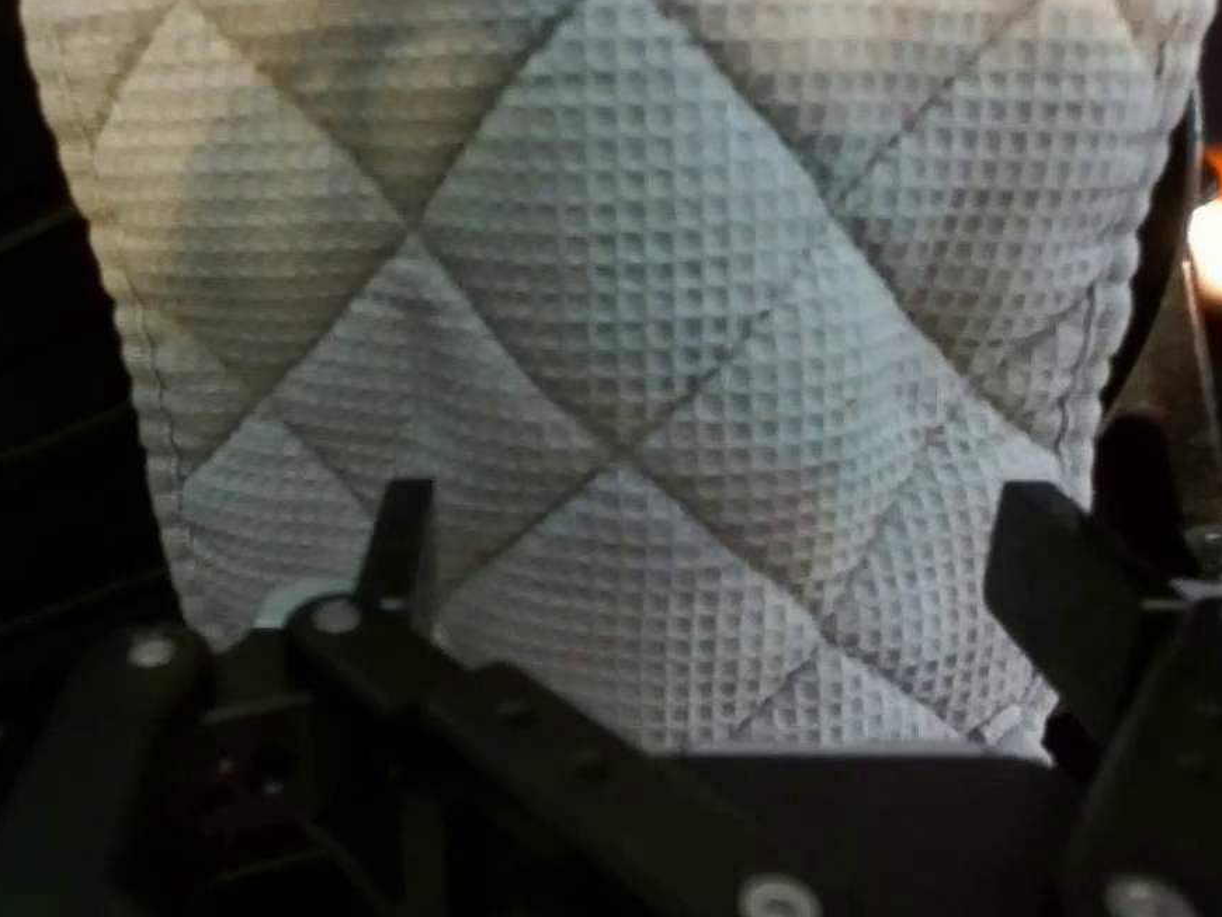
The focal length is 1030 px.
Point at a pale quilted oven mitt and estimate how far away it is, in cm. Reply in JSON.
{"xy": [614, 273], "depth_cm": 15.4}
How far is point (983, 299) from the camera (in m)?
0.170
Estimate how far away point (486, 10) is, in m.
0.144
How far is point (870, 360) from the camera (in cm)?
16.4
